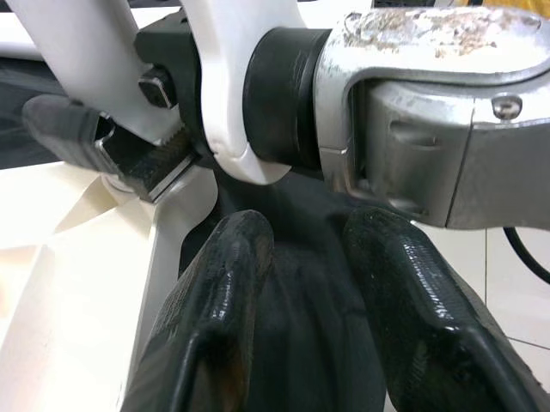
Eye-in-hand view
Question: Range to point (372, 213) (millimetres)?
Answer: 95 millimeters

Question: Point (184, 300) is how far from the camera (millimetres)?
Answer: 62 millimeters

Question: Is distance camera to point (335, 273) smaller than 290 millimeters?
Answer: yes

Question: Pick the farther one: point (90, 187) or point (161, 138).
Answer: point (90, 187)

